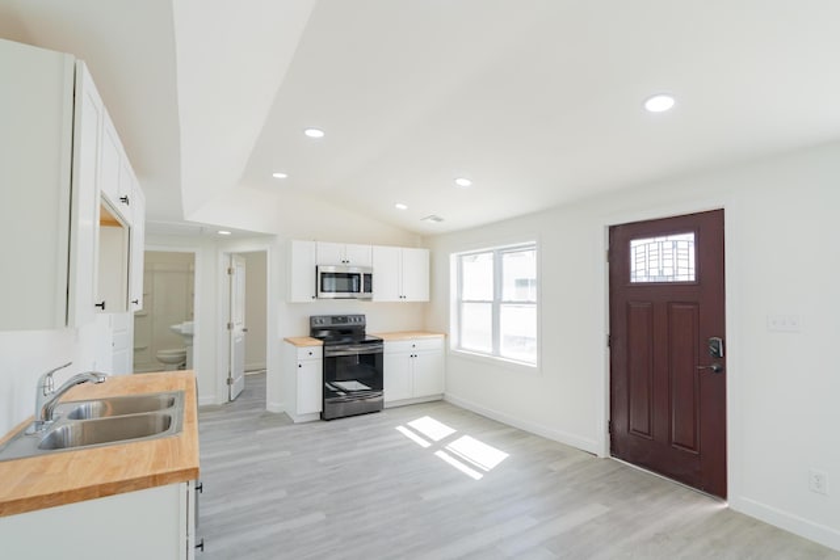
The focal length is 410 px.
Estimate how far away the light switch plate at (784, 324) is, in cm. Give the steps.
Edge pixels: (766, 323), (801, 323)
Real size ≈ 21.2 cm
Apparent size = 801 - 766 = 35 px
Distance = focal length × real size / apparent size = 410 × 21.2 / 35 = 248.3 cm
